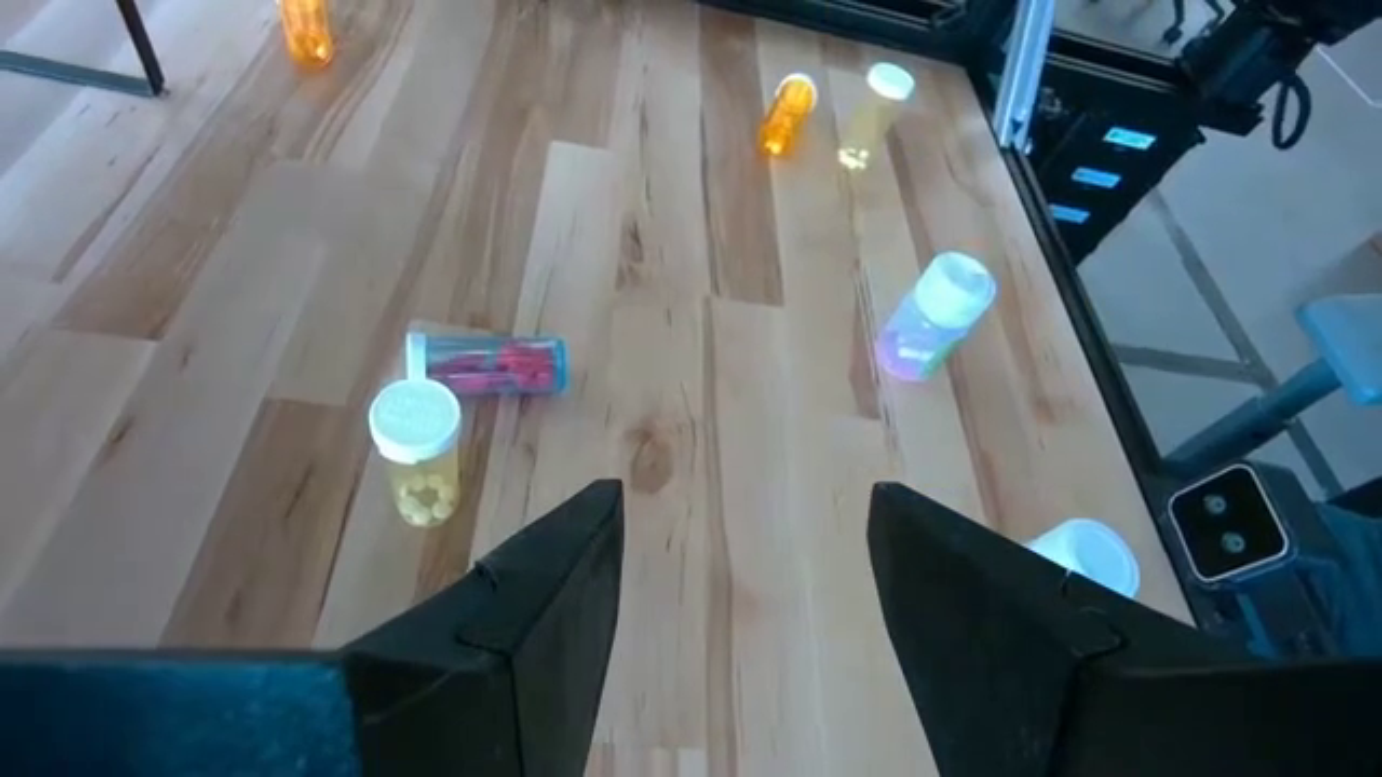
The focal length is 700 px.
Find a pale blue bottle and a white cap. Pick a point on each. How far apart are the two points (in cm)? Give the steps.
Pale blue bottle: at (946, 301), depth ≈ 31.8 cm
White cap: at (415, 409), depth ≈ 21.7 cm
Gap in the image plane ≈ 20.7 cm
Depth gap = 31.8 - 21.7 = 10.1 cm
Distance = √(gap in the image plane² + depth gap²) = √(20.7² + 10.1²) = 23.0 cm
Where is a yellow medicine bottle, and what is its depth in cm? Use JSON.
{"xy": [793, 104], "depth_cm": 44.6}
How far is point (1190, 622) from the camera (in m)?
0.316
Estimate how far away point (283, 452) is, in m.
0.263
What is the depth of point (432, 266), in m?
0.330
